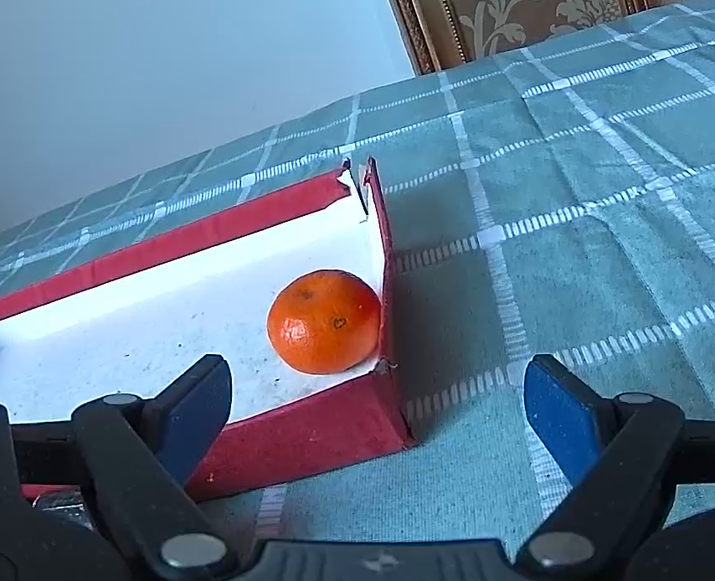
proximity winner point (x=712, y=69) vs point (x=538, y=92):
point (x=712, y=69)
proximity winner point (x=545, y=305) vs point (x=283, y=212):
point (x=545, y=305)
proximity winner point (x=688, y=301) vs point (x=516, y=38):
point (x=688, y=301)
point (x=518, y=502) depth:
7 in
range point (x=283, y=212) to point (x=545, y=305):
7 in
